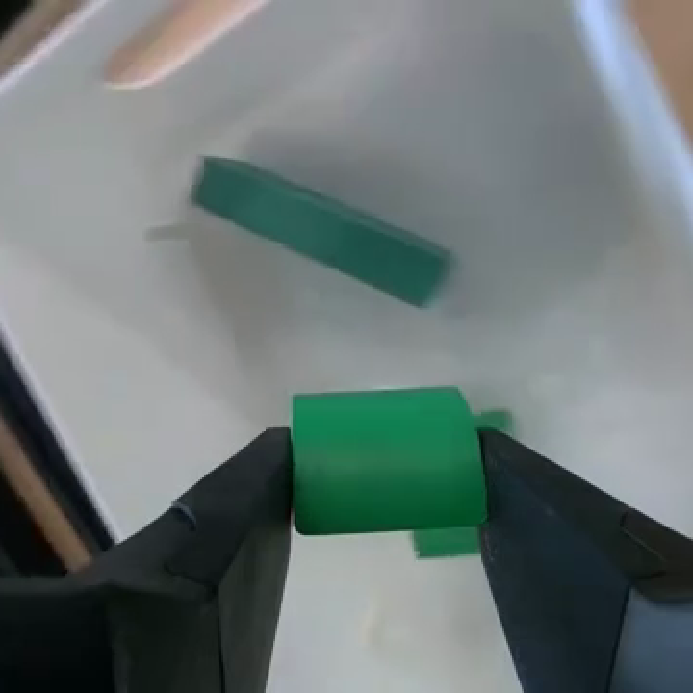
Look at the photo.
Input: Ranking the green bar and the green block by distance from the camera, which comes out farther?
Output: green bar
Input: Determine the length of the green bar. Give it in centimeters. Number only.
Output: 7
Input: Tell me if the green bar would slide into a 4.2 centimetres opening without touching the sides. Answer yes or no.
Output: yes
